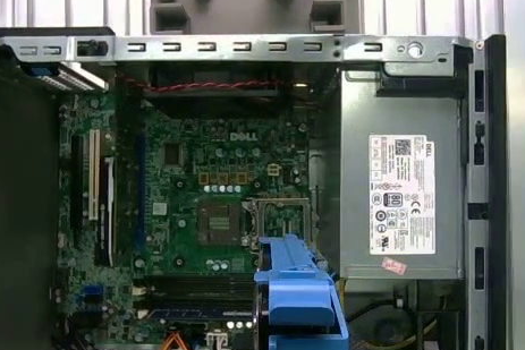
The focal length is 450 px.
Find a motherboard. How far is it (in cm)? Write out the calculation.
Position in the image: (170, 198)
Endpoints: (59, 214), (312, 218)
Size in the image = √((312 - 59)² + (218 - 214)²) = 253 px
True size ≈ 24.4 cm
Distance = focal length · true size / size in the image = 450 · 24.4 / 253 = 43.4 cm
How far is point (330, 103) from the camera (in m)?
0.342
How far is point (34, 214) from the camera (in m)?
0.380
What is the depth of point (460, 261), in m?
0.289
